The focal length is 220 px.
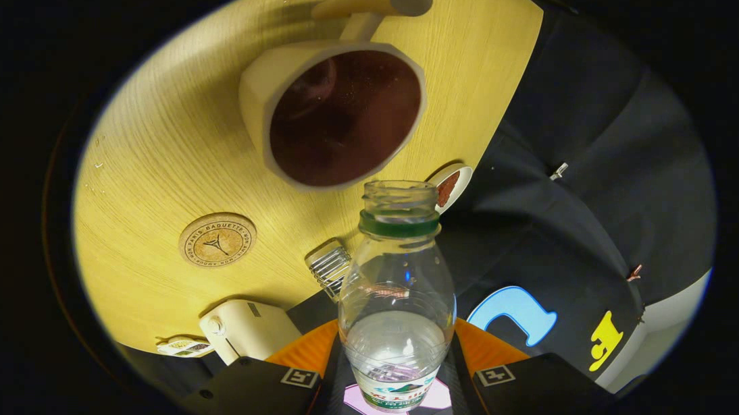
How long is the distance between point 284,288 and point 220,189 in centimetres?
31.3

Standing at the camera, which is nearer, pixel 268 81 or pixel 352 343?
pixel 268 81

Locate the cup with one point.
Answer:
(338,113)

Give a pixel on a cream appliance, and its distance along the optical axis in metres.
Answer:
(246,328), 0.230 metres

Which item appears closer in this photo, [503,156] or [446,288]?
[446,288]

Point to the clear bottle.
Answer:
(396, 298)

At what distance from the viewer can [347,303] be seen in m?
0.096

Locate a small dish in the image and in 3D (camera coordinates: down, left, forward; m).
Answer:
[451,186], at (-0.060, -0.193, 0.500)

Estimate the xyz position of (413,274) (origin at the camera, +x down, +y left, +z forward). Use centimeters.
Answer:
(3.2, -1.8, 8.8)

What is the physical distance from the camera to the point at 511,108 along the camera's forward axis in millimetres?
693

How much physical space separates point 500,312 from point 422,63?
67.7cm

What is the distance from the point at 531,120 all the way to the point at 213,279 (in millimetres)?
1095

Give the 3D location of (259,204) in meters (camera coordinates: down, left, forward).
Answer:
(-0.007, 0.123, 0.227)

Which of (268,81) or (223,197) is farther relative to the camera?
(223,197)

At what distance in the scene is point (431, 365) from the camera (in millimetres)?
81

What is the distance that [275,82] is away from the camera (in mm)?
63

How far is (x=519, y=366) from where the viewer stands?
4.8 centimetres

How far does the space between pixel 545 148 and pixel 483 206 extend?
42.4 centimetres

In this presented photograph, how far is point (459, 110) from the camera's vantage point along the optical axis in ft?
1.012

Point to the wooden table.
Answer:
(162, 143)

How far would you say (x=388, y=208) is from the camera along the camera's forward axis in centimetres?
8.9

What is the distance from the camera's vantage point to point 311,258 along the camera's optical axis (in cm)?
34.7
